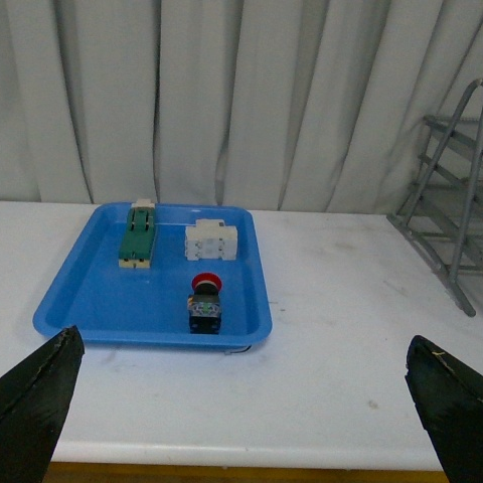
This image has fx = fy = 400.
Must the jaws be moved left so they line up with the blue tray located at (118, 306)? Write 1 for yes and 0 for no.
1
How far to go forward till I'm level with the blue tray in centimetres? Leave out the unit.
32.3
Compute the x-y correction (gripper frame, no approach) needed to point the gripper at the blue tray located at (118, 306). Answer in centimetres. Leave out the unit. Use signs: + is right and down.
(-11.4, 24.7)
